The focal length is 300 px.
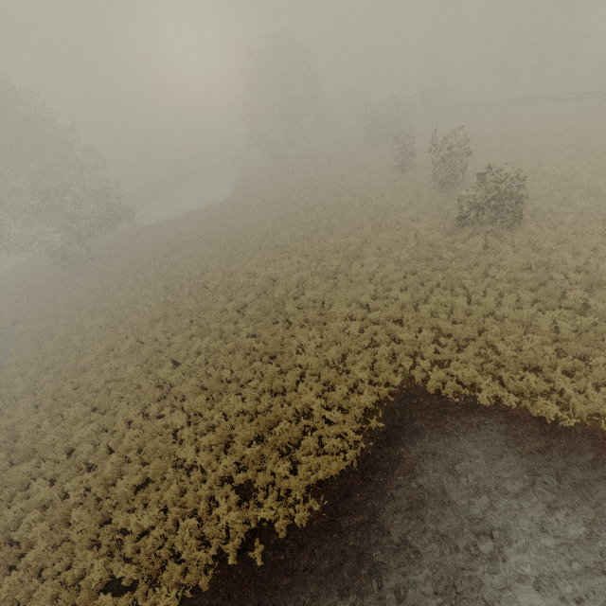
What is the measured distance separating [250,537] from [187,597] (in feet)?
6.03

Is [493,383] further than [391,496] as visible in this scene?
Yes

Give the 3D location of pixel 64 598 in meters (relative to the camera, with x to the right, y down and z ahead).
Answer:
(-6.15, 7.64, 7.82)

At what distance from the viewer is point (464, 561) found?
6.55m

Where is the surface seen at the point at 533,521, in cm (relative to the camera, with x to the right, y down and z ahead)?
(513, 485, 674)

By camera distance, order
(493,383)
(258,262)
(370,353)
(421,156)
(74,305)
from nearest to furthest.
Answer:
(493,383) → (370,353) → (258,262) → (74,305) → (421,156)

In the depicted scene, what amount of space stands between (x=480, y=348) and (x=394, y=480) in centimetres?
541

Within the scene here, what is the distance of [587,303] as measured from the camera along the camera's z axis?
34.9 feet

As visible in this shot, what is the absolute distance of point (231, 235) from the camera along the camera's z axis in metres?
26.3

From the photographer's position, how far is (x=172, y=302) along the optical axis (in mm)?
19703

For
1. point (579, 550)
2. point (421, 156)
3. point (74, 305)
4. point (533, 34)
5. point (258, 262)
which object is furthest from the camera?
point (533, 34)

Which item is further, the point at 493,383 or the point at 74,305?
the point at 74,305

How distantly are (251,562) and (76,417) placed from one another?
10734 mm

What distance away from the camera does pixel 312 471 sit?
8.57m

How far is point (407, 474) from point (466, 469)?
4.88ft

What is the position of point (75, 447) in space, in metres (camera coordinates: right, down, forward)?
(-9.12, 5.79, 12.14)

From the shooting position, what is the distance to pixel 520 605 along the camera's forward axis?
5.87 metres

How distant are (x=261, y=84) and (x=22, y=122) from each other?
26.2 m

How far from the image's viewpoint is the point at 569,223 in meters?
14.1

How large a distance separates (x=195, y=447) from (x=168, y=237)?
27.6m

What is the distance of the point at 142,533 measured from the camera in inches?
351

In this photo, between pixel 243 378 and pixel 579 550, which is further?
pixel 243 378
